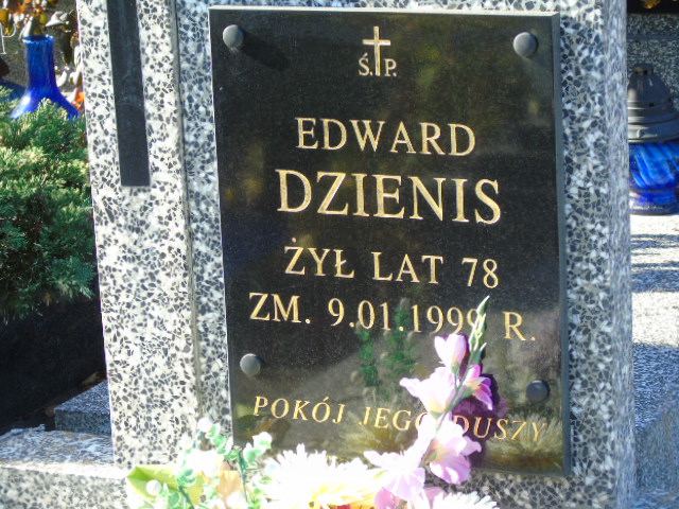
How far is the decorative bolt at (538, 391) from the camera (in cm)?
261.7
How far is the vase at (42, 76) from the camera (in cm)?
460.0
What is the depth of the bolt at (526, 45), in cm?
253.3
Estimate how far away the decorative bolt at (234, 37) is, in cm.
267.2
